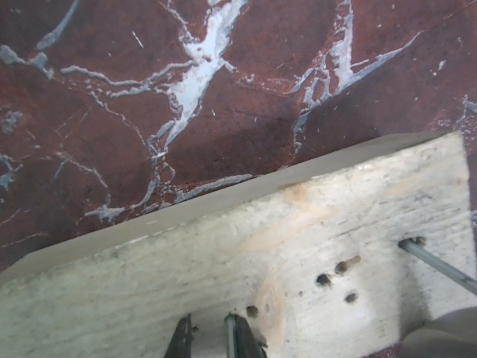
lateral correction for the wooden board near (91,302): Left by 4.4cm.
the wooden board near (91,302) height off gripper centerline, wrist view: Up by 1.2cm.
